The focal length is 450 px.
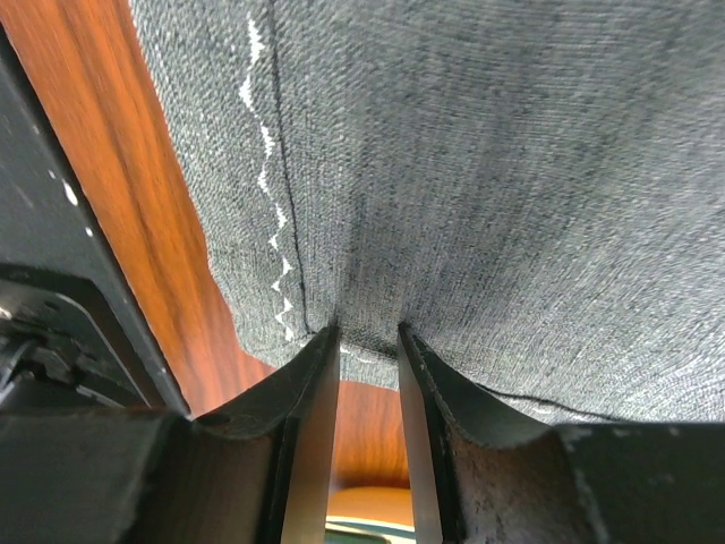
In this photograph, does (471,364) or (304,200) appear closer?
(304,200)

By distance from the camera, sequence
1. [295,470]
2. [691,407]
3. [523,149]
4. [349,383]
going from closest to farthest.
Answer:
[295,470], [523,149], [691,407], [349,383]

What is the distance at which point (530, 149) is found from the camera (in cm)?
8.9

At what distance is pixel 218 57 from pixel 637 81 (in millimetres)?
77

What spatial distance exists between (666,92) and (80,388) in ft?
0.797

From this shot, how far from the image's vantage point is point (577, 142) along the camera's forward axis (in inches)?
3.36

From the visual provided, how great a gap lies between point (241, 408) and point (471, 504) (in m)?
0.043

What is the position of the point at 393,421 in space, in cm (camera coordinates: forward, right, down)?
(20.6, 1.0, 6.6)

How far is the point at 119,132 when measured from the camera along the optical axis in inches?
4.29

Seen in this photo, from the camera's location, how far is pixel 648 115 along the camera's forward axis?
0.077 meters

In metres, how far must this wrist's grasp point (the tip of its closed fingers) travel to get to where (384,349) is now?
0.013

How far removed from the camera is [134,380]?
0.214 m

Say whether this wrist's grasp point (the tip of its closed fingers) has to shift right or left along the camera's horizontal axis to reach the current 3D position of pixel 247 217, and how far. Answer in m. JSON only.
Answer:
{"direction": "left", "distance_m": 0.032}

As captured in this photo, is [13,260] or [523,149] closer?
[523,149]

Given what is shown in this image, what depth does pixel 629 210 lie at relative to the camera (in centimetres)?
9.4

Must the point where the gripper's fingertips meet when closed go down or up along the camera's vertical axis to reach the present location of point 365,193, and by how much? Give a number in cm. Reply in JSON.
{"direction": "up", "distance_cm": 3.8}

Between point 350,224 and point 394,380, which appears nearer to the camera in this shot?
point 350,224

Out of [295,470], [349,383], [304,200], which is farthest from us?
[349,383]

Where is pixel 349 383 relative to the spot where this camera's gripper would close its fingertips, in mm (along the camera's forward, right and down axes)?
(37, -8, 26)

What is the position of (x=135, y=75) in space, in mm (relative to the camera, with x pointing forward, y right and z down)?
(95, -51, -44)

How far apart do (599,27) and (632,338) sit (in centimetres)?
8.8

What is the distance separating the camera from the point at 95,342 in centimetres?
18.8

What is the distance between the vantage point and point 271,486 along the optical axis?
0.053 metres

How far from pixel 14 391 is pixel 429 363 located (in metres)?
0.198

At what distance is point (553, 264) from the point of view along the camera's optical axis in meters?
0.111

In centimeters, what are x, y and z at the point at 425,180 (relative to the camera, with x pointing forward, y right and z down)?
(10.1, 1.2, -2.2)

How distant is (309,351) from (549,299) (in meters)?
0.066
